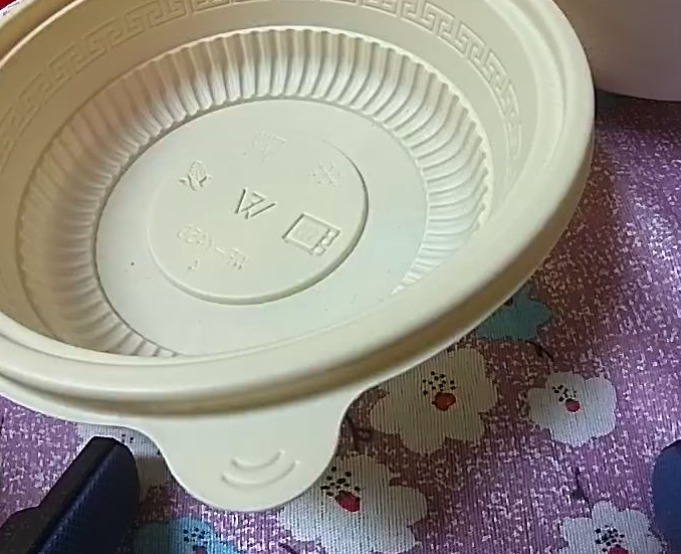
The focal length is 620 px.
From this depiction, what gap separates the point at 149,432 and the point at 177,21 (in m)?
0.127

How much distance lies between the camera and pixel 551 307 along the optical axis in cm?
13.2

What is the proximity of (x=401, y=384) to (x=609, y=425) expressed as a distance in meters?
0.044

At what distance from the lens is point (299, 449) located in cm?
7.5

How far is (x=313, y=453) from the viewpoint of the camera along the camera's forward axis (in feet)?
0.245

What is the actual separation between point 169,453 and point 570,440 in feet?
0.260

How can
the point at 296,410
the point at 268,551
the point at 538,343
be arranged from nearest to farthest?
the point at 296,410 < the point at 268,551 < the point at 538,343

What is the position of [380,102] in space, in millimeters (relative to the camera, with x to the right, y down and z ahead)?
(10, -48, 164)

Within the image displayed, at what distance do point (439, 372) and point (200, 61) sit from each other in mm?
111

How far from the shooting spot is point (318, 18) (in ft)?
0.532

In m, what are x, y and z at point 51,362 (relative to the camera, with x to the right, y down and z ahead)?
(-0.041, 0.012, 0.080)

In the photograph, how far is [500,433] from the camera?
0.384ft

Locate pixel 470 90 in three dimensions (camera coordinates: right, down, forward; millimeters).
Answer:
(32, -46, 145)

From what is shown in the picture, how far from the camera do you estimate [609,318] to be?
0.129 meters

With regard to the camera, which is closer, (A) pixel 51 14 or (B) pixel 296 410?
(B) pixel 296 410

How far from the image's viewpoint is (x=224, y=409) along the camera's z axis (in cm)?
7.8

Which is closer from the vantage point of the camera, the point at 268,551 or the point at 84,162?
the point at 268,551

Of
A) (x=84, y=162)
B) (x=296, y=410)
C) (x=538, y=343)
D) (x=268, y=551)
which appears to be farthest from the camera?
(x=84, y=162)

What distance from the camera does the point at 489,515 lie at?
0.354ft

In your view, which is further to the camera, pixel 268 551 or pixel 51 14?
pixel 51 14

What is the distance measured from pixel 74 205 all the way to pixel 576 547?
0.143 meters

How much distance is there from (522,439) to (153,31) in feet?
0.468

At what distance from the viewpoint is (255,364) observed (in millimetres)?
77
